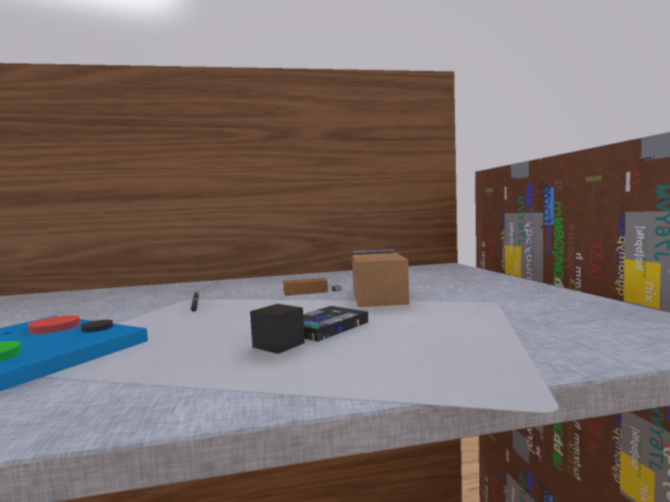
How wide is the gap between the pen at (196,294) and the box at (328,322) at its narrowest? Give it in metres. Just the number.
0.186
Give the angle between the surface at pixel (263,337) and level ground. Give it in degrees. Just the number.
90
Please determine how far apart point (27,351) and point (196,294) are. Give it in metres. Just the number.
0.301
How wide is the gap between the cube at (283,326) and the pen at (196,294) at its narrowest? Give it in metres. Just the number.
0.201
